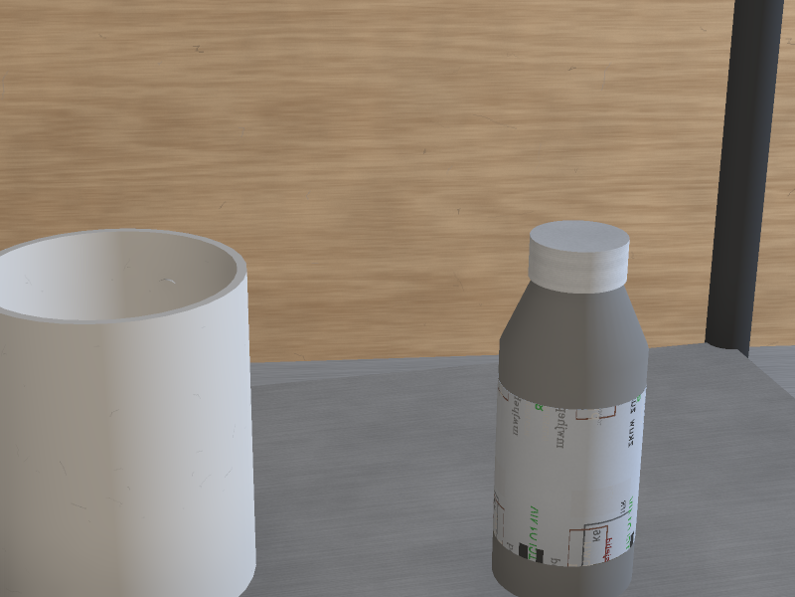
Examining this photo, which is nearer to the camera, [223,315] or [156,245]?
[223,315]

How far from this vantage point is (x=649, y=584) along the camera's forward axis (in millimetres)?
484

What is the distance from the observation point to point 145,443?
432 mm

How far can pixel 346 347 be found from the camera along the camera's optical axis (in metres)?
1.020

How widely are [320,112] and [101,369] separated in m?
0.558

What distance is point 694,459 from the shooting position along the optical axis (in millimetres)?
567

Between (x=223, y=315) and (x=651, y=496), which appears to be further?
(x=651, y=496)

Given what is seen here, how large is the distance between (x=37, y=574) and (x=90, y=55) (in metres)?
0.542

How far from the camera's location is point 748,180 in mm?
638

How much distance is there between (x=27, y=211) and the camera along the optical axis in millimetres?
964

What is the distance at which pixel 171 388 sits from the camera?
43.0cm

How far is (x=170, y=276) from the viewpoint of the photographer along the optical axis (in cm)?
49.4

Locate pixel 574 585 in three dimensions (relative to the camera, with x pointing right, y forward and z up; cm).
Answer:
(5.6, 46.8, -9.0)

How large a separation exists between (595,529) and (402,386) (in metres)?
0.178

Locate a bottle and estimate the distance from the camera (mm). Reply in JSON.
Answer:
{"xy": [569, 419], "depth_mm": 448}

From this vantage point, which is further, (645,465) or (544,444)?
(645,465)

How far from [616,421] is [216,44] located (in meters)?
0.555

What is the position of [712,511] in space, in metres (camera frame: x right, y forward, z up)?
(0.112, 0.529, -0.076)
